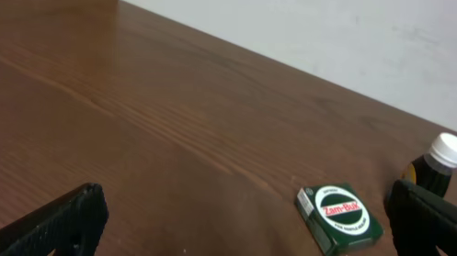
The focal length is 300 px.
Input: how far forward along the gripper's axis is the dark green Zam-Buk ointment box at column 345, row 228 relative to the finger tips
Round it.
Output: 0.12 metres
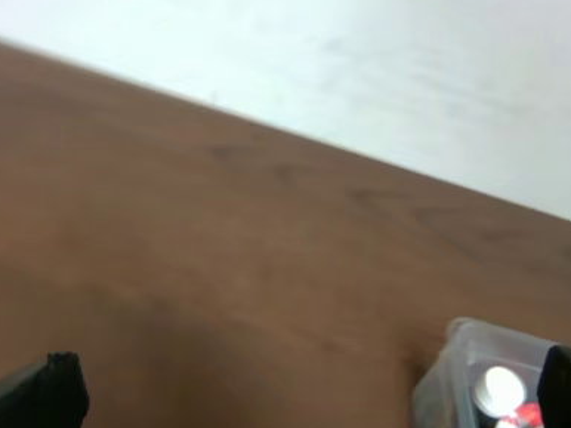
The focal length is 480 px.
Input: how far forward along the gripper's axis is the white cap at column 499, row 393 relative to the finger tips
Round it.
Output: 0.17 metres
